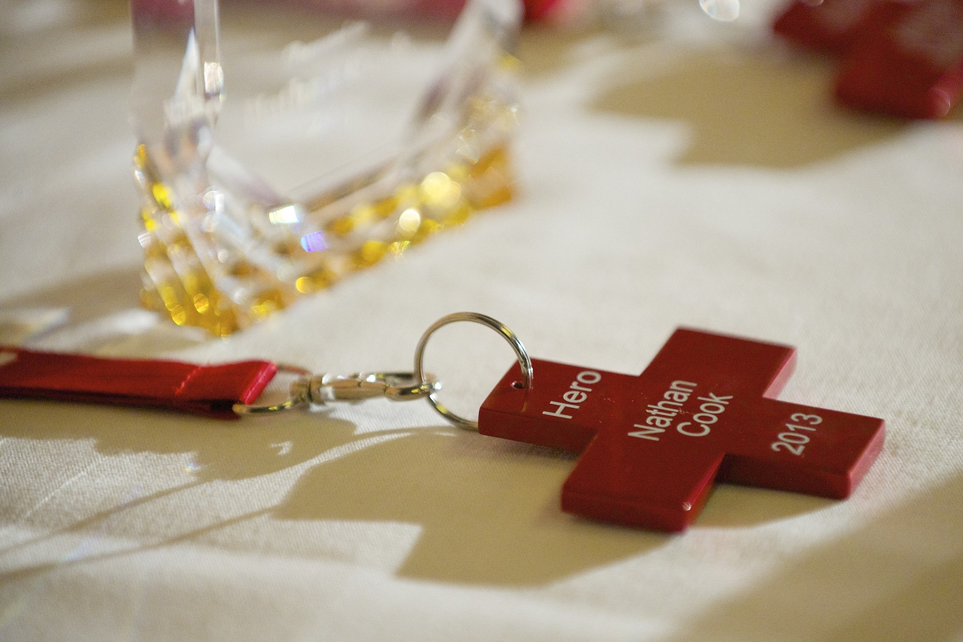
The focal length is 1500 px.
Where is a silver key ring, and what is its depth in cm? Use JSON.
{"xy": [483, 322], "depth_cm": 28.7}
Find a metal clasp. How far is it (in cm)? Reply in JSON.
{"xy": [344, 388], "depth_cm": 30.1}
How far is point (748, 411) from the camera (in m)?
0.28
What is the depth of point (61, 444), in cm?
30.2
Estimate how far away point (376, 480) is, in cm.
28.7
